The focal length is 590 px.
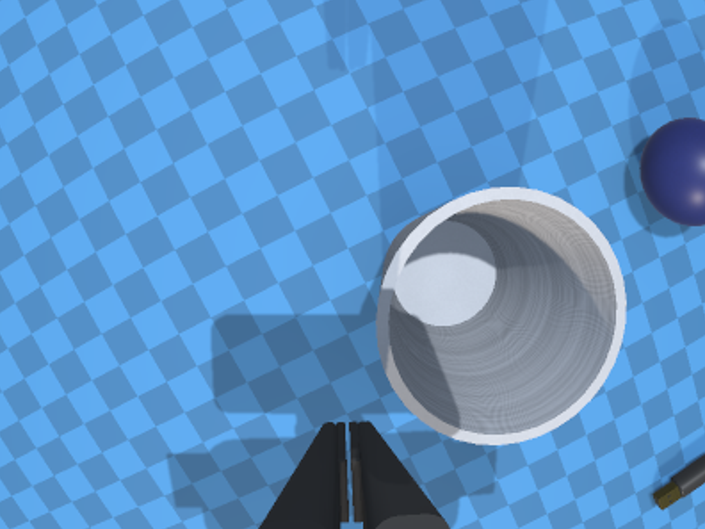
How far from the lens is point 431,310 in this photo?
22.2cm

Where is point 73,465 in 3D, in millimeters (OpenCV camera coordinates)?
(-124, 87, 228)

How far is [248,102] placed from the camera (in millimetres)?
213

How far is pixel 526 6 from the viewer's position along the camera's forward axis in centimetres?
21.2

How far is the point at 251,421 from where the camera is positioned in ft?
0.751

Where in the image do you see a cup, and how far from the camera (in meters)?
[499,314], 0.209 meters

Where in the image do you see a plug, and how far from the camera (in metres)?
[688,481], 0.232 metres

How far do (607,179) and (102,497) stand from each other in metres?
0.257

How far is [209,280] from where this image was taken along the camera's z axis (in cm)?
22.1

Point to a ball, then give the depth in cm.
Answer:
(691,171), 18.4 cm

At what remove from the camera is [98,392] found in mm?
224

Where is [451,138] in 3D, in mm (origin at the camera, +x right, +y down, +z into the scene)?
(37, -48, 218)

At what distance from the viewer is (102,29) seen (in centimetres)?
20.5

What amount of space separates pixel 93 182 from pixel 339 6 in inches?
4.57

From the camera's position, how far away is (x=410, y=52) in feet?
0.698
